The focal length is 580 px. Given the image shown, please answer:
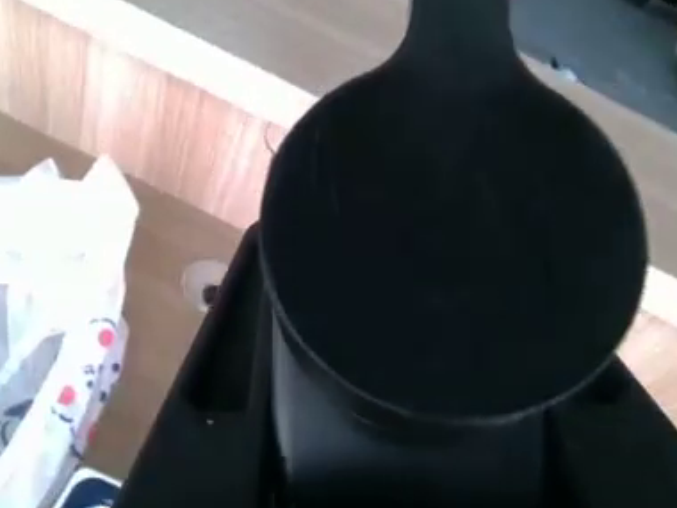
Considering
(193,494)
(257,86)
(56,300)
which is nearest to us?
(193,494)

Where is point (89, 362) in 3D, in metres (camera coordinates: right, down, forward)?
(-0.151, 0.066, 0.349)

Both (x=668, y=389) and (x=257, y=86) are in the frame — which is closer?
(x=257, y=86)

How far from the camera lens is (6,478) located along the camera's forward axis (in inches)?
11.63

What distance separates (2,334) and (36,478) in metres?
0.142

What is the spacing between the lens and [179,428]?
79 millimetres

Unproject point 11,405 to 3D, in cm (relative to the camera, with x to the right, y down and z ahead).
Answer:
(-21.8, 10.1, 37.9)

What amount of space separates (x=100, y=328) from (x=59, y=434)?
6.7 cm

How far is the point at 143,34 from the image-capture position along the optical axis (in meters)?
0.276

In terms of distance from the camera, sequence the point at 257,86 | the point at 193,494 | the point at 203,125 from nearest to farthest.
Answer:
the point at 193,494
the point at 257,86
the point at 203,125

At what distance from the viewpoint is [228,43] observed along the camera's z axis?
278 millimetres

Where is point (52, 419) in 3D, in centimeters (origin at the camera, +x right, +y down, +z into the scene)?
(-15.8, 9.2, 31.6)

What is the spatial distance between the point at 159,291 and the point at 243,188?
121 mm

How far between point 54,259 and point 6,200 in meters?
0.047

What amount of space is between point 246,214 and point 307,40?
0.902 ft

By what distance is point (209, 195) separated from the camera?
21.81 inches

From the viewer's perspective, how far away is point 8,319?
41.0cm

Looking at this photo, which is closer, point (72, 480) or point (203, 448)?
point (203, 448)

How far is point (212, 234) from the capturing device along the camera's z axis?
22.10 inches

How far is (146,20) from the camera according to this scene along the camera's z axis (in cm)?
27.2

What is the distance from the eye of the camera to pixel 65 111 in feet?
1.718

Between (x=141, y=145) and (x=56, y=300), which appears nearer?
(x=56, y=300)
